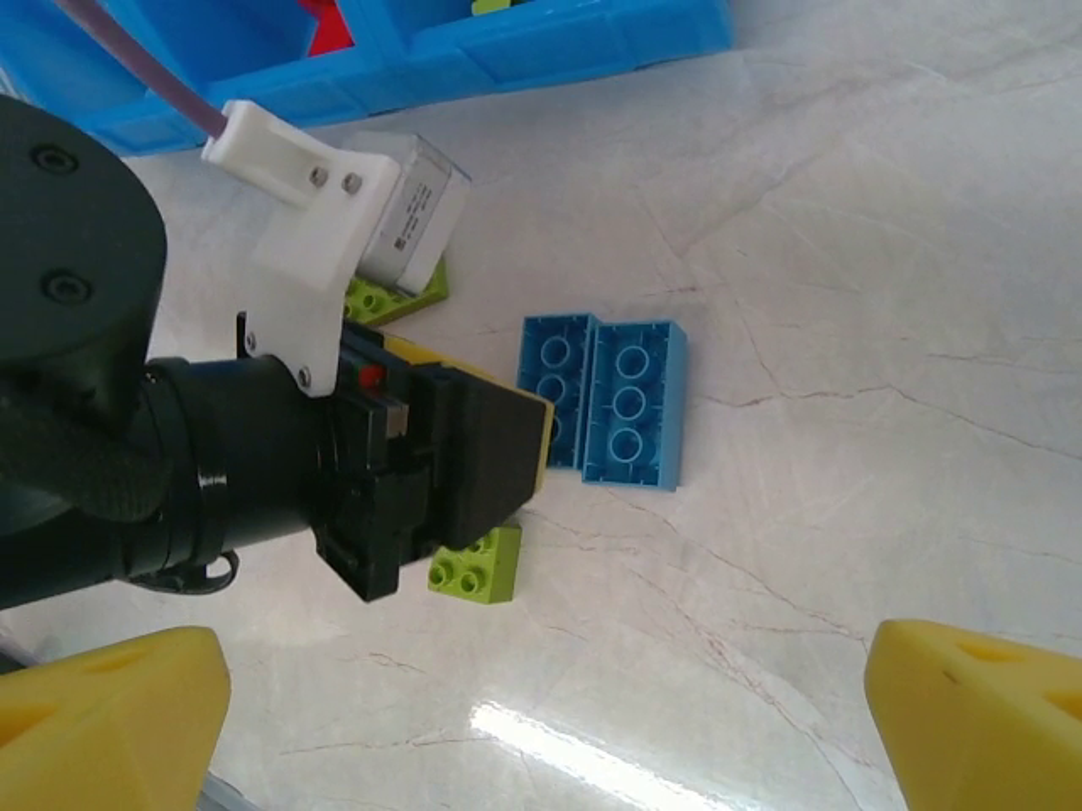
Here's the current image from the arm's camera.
1. What's the real length of the blue brick located at (639,359), longest dimension in cm? Format: JSON
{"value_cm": 6}
2. How long would a straight line from the blue brick located at (639,359) to the small green brick located at (479,575) be in cm? Format: JSON
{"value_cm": 11}
3. How wide is the blue brick located at (639,359) where the fingers would close on it in cm? Format: JSON
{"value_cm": 4}
